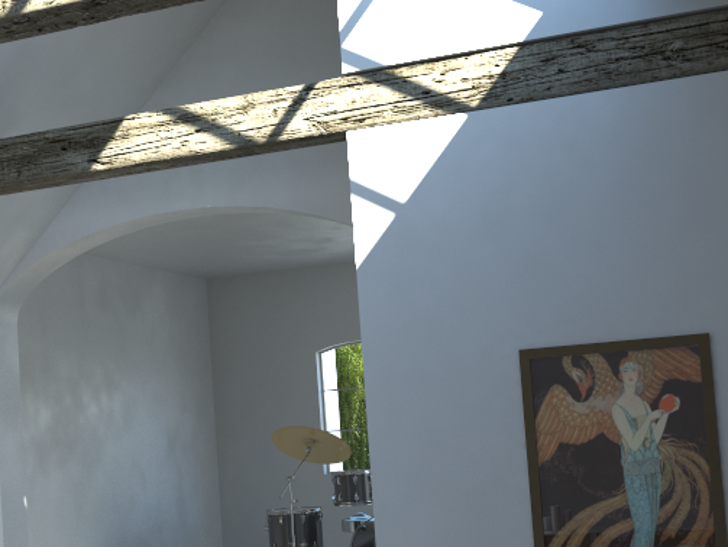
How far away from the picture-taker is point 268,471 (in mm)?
12433

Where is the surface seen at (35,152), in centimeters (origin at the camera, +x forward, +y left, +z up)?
(610, 157, 58)

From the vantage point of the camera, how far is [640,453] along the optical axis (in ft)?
16.5

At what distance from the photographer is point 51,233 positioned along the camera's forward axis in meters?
7.49

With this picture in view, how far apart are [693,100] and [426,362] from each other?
1.47 m

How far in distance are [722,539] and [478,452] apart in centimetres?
100

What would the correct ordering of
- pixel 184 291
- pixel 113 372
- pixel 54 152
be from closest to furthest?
1. pixel 54 152
2. pixel 113 372
3. pixel 184 291

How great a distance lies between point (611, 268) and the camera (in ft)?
16.9

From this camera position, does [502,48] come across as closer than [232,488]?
Yes

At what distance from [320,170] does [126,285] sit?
4734 millimetres

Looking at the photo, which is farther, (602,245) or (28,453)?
(28,453)

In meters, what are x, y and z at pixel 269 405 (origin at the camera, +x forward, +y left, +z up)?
(12.49, 0.92, -1.30)

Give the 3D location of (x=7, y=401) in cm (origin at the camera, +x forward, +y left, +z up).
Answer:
(762, 215, -77)

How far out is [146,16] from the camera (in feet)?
22.3

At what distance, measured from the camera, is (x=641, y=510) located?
502 centimetres

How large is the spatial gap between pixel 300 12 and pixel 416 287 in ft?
7.62

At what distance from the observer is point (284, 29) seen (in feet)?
23.4

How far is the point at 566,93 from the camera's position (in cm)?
530

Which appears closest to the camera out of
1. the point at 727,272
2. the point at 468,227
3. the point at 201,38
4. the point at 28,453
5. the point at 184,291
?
the point at 727,272

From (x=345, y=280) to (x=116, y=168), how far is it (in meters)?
6.50

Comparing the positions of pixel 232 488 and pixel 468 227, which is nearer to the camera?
pixel 468 227

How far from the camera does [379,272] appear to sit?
17.9 feet

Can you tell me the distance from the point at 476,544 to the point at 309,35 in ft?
10.3
